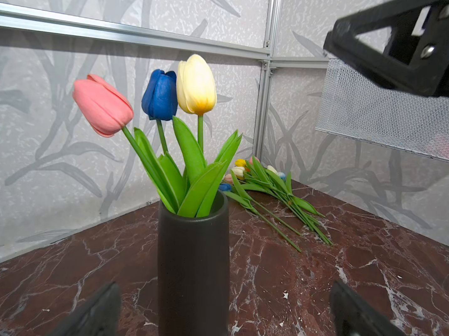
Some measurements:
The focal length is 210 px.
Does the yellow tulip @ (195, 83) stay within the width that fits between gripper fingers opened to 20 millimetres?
No.
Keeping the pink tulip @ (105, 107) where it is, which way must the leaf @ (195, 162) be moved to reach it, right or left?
Left.
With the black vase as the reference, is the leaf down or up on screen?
Up.
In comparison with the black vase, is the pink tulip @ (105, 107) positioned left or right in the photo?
Left.
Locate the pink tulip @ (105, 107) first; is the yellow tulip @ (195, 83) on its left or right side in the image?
Right.
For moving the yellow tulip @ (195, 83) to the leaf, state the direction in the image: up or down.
Down.
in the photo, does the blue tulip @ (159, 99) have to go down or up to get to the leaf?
Down.
